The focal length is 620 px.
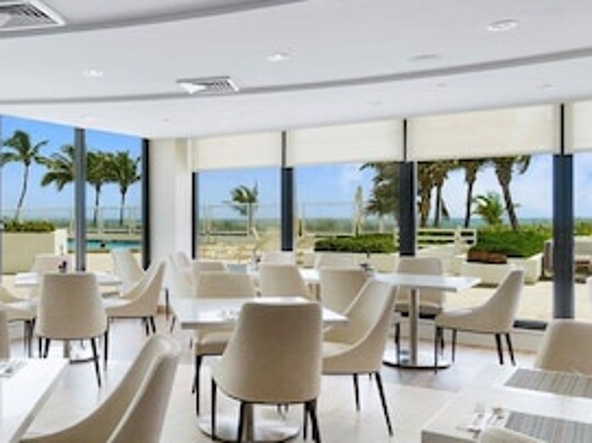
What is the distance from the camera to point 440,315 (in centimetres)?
600

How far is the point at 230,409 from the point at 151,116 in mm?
3945

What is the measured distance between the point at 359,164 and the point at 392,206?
697 millimetres

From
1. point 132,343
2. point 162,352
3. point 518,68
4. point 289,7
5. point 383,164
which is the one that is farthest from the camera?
point 383,164

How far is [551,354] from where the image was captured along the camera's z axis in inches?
114

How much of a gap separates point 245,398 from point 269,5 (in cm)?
224

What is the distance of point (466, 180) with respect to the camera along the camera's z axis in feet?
25.7

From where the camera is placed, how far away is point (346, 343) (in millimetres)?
4517

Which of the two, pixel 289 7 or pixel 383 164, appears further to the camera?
pixel 383 164

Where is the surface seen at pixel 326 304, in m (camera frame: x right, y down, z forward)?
(0.20, 0.67, 5.13)

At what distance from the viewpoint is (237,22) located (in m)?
3.91

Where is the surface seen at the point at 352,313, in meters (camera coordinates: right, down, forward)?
(0.37, 0.66, 4.62)

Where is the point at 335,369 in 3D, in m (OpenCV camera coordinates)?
(0.21, 0.91, 3.89)

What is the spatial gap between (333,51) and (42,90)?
282 cm

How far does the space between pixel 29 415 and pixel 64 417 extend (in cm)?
247

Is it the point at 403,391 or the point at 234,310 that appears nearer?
the point at 234,310

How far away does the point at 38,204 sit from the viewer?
863 cm

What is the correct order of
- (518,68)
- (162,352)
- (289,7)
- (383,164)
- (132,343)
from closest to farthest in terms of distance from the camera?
(162,352) < (289,7) < (518,68) < (132,343) < (383,164)

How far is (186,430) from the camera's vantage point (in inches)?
156

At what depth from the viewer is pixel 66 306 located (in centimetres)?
485

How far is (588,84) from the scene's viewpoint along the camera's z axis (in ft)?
19.7

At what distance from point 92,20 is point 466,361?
474 centimetres
